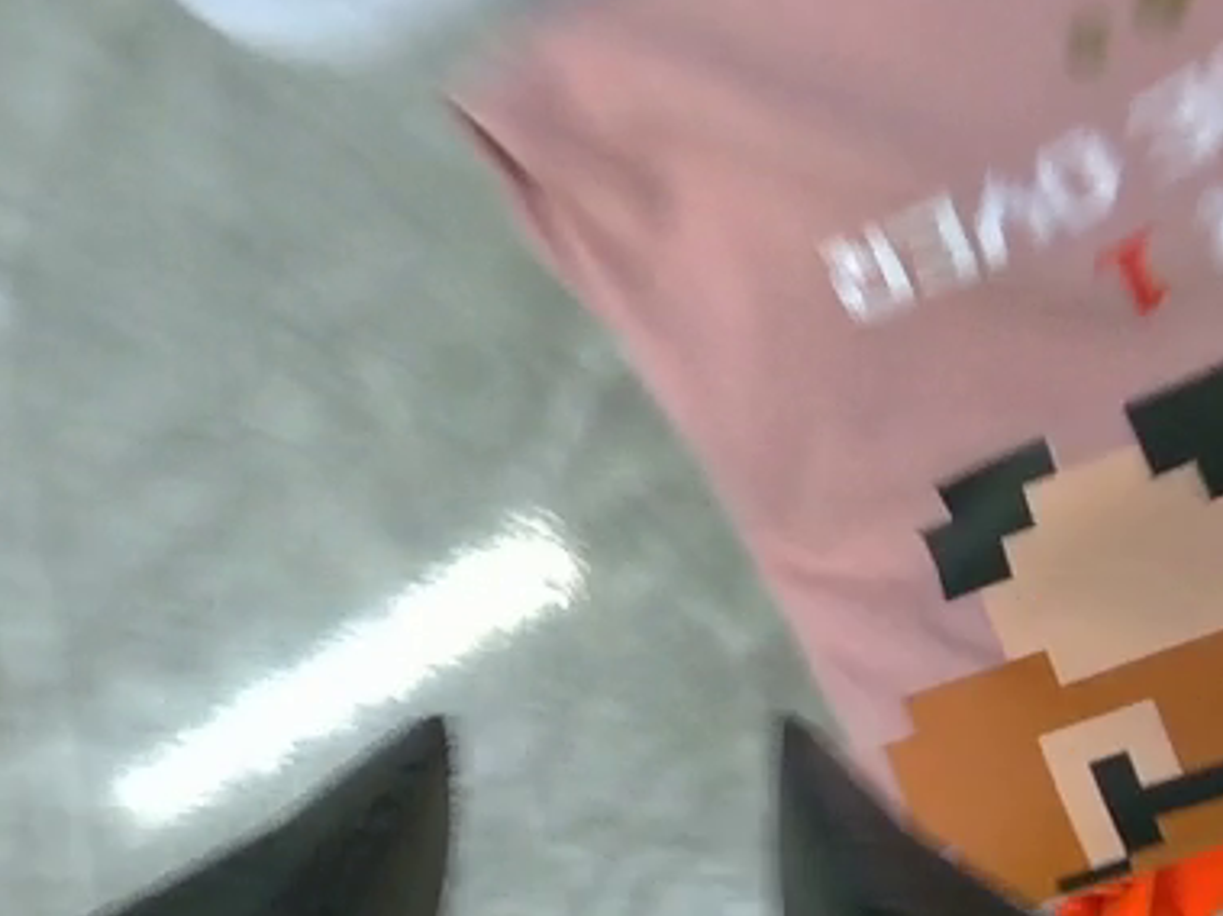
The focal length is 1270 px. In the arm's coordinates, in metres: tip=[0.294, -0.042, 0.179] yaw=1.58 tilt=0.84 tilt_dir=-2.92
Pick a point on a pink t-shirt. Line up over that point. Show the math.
Pink t-shirt: at (1121, 230)
Where the gripper would land: (801, 626)
Gap right in the image ≈ 0.065 m
Gap up in the image ≈ 0.075 m
Image right, in the arm's axes = (cos(yaw), sin(yaw)) = (cos(1.58), sin(1.58)) = (-0.009, 1.000)
Image up, in the arm's axes = (-sin(yaw), cos(yaw)) = (-1.000, -0.009)
Move = gap right * image right + gap up * image up = 0.065 * (-0.009, 1.000) + 0.075 * (-1.000, -0.009) = (-0.076, 0.064) m
New position = tip + move = (0.294, -0.042) + (-0.076, 0.064) = (0.218, 0.022) m
Length of the move = sqrt((-0.076)^2 + 0.064^2) = 0.099 m
Already lined up (within 0.02 m)? 0.099 >= 0.02, so no
